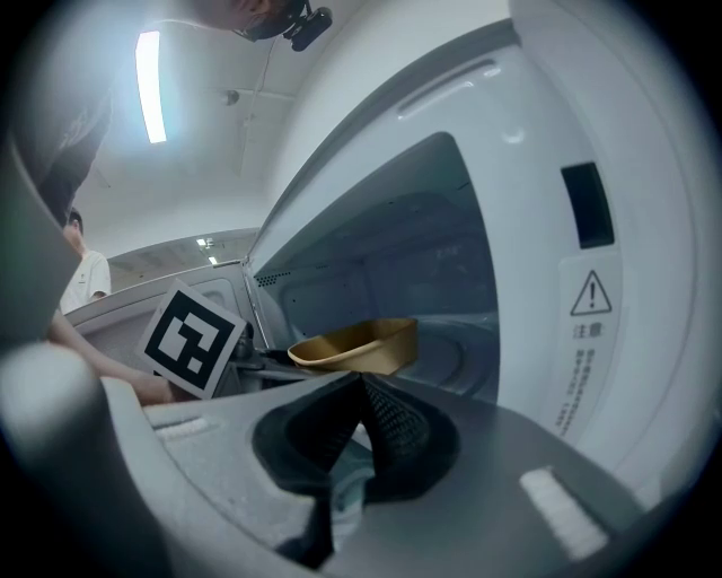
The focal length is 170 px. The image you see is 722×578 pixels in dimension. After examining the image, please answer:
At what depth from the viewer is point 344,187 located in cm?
7.6

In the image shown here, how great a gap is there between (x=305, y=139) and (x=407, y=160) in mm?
1981

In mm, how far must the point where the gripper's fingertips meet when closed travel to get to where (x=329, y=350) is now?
165

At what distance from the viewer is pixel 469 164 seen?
0.135 ft

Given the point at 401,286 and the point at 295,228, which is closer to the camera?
the point at 295,228

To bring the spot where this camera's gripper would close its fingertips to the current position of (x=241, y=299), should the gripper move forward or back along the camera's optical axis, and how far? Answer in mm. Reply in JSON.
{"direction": "forward", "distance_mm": 129}

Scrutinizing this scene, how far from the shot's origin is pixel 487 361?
187 millimetres

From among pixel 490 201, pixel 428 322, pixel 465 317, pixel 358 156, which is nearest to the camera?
pixel 490 201

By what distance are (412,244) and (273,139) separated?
9.757 ft

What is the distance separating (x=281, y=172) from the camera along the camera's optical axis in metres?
1.870

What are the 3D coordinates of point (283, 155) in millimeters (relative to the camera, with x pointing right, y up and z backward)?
(-994, 1690, -1721)

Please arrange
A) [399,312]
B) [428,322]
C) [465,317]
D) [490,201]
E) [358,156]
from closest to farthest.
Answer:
[490,201], [358,156], [465,317], [428,322], [399,312]

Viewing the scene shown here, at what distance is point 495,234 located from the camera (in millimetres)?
44

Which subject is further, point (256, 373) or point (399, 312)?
point (399, 312)

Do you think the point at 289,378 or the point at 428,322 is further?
the point at 428,322

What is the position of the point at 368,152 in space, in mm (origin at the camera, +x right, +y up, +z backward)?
(3, 58, -62)

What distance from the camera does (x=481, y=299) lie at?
0.887 feet

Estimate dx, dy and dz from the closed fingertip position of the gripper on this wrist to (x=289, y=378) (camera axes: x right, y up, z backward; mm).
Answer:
(-56, -25, -24)

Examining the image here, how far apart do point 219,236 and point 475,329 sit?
11.503 ft

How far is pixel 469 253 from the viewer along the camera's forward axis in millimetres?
265

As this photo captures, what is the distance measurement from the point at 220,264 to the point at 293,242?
0.182m

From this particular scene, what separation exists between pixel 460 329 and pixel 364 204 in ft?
0.967

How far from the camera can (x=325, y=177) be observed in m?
0.083

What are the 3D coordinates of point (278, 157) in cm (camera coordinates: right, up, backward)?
(-115.1, 179.6, -185.3)

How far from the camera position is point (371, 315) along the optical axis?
1.438 feet

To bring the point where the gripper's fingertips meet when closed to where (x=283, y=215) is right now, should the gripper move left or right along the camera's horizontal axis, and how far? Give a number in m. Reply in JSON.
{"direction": "left", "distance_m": 0.056}

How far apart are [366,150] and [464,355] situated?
0.900 feet
